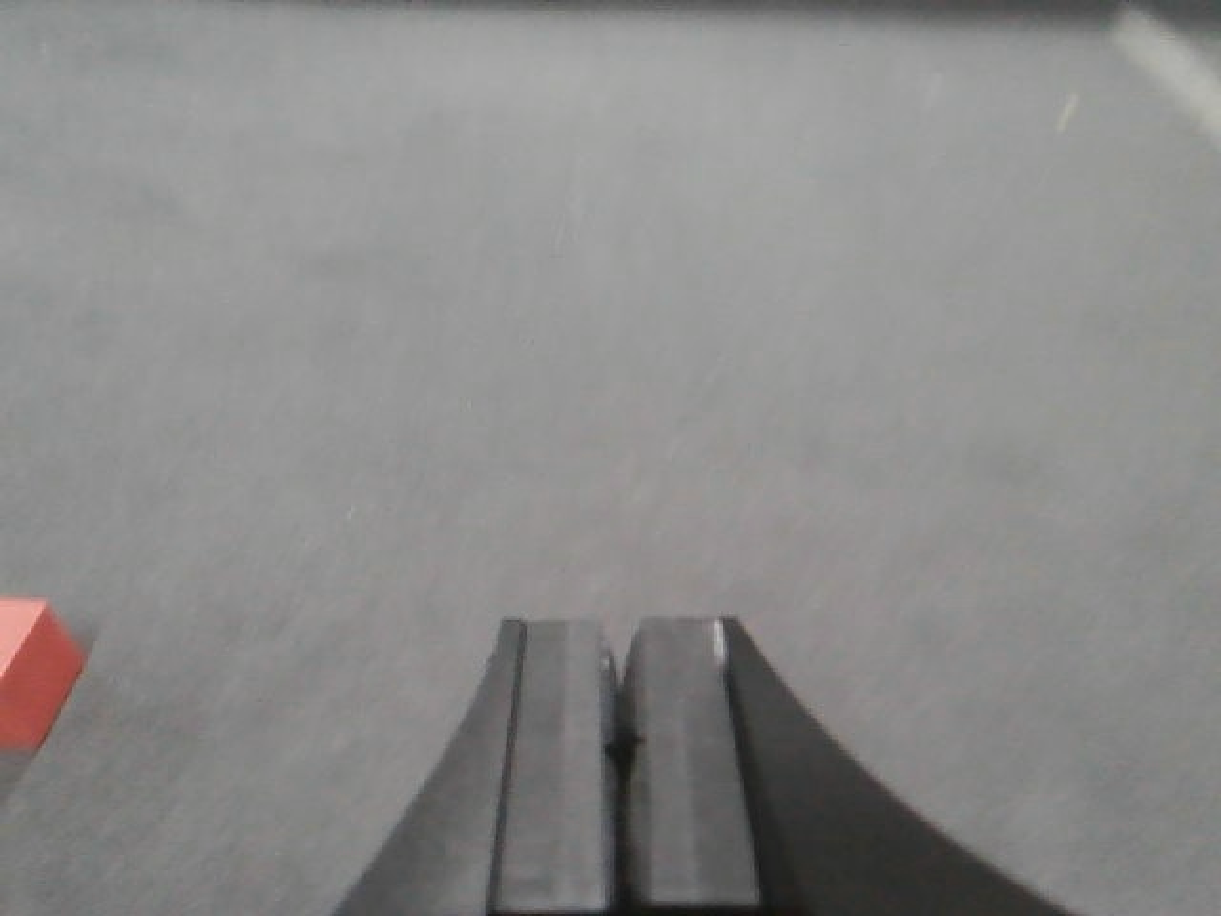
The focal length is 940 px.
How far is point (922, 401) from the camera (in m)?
0.450
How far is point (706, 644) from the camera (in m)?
0.107
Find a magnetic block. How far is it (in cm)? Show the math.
Location: (29, 668)
Edge pixels: (41, 600), (41, 741)
Size in the image = 741 - 600 = 141 px
True size ~ 4.7 cm
Distance = focal length * true size / size in the image = 940 * 4.7 / 141 = 31.3 cm
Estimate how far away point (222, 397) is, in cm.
44.8
